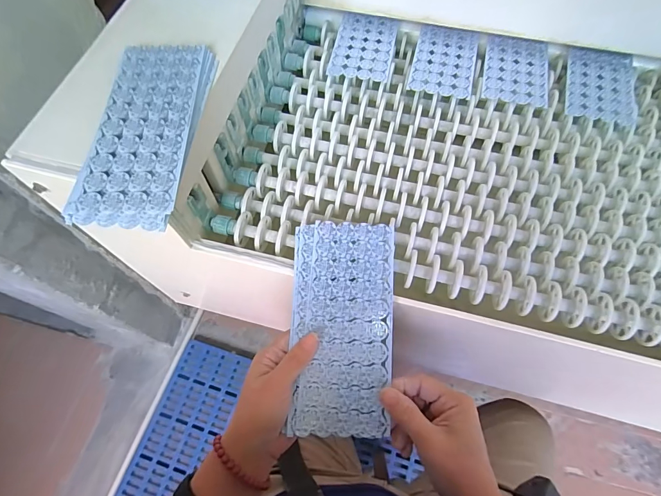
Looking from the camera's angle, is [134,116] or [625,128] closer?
[134,116]

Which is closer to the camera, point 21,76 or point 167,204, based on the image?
point 167,204

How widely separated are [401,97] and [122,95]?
33.0 cm

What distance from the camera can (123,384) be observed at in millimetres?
1249

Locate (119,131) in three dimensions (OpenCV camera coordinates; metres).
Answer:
(-0.191, -0.105, 0.339)

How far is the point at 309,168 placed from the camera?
1.541ft

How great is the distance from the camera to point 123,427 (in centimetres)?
120.6

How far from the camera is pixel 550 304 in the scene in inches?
15.13

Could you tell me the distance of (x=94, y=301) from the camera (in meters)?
0.853

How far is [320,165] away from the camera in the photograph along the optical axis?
455mm

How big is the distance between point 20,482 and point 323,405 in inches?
53.95

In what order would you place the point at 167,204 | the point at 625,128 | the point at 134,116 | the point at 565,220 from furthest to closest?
the point at 625,128
the point at 565,220
the point at 134,116
the point at 167,204

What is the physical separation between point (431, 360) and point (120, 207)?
546 mm

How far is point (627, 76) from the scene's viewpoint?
0.508 meters

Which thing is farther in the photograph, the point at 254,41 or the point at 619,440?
the point at 619,440

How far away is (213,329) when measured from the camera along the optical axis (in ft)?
4.305

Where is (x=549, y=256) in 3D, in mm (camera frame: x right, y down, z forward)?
(233, 9, 401)

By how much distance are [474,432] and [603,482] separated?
1191 mm

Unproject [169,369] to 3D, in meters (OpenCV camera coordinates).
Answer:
(-0.530, 0.400, 1.241)

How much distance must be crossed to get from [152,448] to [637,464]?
4.836 feet

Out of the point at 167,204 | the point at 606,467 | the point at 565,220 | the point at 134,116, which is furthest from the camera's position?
the point at 606,467

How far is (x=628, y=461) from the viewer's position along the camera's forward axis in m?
1.140

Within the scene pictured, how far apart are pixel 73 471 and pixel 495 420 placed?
1.243 meters
